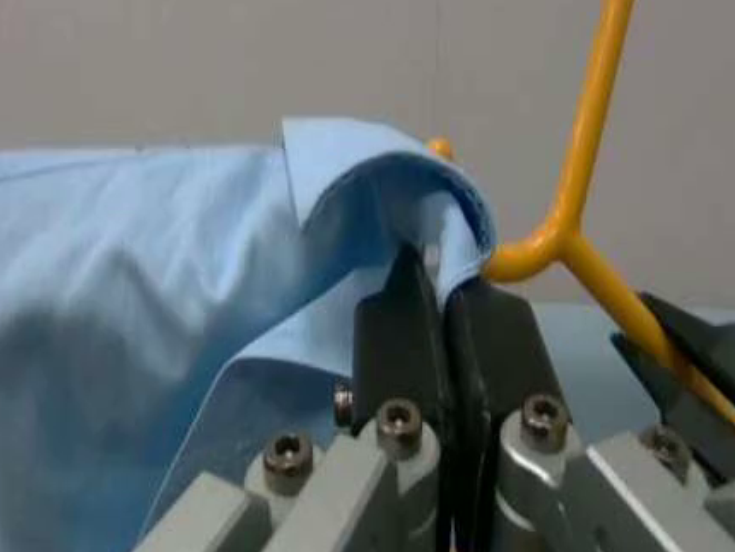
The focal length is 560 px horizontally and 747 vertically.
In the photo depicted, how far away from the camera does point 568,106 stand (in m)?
0.664

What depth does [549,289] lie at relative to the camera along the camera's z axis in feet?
2.313

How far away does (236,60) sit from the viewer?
67.6cm

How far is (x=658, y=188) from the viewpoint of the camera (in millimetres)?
671

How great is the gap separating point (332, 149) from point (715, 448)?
0.147 metres

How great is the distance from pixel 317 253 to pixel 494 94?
0.571 meters

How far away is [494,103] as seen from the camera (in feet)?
2.191

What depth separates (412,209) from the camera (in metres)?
0.145

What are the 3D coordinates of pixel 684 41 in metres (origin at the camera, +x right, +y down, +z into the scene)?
(0.370, -0.205, 0.638)

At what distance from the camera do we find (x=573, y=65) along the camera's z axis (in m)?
0.654

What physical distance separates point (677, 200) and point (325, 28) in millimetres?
457

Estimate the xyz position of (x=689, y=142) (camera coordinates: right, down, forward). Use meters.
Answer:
(0.389, -0.120, 0.658)

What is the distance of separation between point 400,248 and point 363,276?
0.012m

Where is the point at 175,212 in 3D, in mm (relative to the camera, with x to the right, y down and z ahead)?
(-52, -13, 152)

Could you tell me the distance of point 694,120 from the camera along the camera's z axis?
65.3 centimetres

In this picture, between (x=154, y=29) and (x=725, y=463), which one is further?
(x=154, y=29)

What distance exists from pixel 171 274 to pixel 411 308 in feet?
0.207

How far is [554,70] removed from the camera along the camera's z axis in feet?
2.154

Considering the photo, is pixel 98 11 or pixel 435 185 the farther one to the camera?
pixel 98 11

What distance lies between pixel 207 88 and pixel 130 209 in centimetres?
56.8

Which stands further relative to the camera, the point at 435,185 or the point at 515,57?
the point at 515,57
